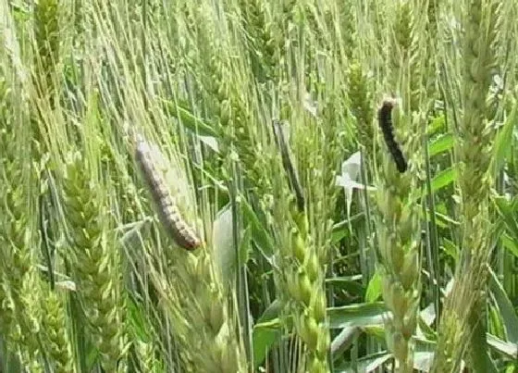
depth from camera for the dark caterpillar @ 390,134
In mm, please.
535 mm
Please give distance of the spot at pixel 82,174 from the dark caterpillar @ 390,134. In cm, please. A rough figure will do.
11 cm
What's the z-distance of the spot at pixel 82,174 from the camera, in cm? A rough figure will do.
54 cm
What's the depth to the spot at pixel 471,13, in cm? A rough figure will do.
60 cm
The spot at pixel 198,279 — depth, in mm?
476 mm
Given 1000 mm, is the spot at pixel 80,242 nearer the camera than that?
yes
